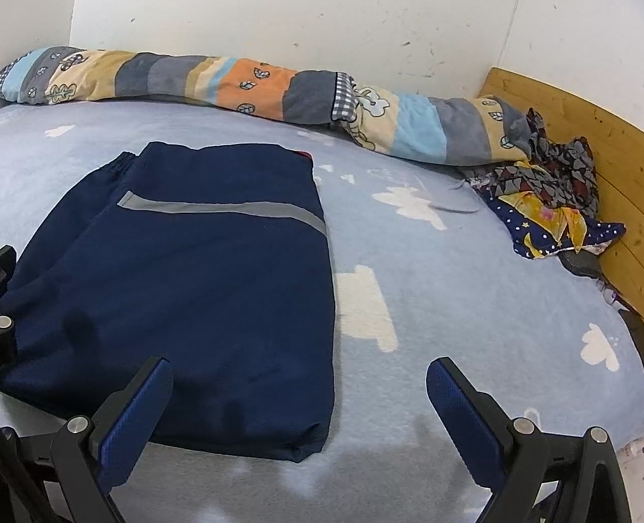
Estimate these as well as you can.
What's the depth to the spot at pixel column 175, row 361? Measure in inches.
Along the camera's viewing axis, the spot at pixel column 175, row 361 is 6.1 inches out.
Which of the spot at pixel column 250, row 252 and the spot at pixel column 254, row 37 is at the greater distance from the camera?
In terms of distance to the camera, between the spot at pixel column 250, row 252 and the spot at pixel column 254, row 37 the larger belongs to the spot at pixel column 254, row 37.
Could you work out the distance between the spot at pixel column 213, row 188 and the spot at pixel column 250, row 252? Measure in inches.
The direct distance between the spot at pixel column 213, row 188 and the spot at pixel column 250, row 252 works out to 4.1 inches.
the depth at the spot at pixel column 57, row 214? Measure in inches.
Looking through the camera, the spot at pixel column 57, row 214 is about 8.0 inches away.
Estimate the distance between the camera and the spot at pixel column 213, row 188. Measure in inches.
The spot at pixel column 213, row 188 lies at roughly 11.4 inches from the camera.
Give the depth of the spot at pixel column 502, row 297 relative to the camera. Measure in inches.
The spot at pixel column 502, row 297 is at a depth of 14.0 inches.
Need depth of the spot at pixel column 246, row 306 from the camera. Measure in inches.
The picture puts the spot at pixel column 246, row 306 at a depth of 7.7 inches.
